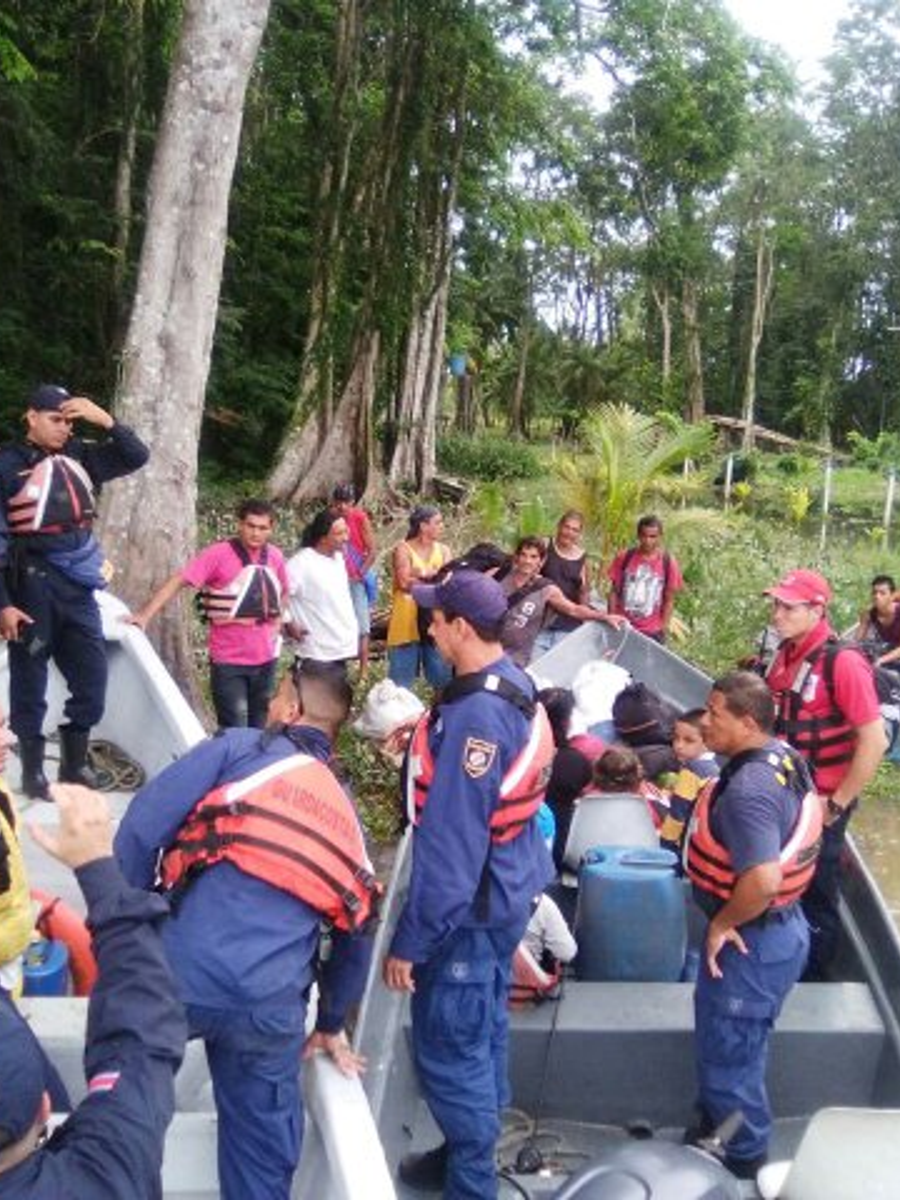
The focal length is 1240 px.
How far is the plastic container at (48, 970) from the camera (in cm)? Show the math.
Endpoints: (45, 938), (45, 996)
True span ≈ 15.8 cm
Span in pixels = 996 - 938 = 58 px
Distance from the camera = focal length · true span / span in pixels = 1240 · 15.8 / 58 = 337.8 cm
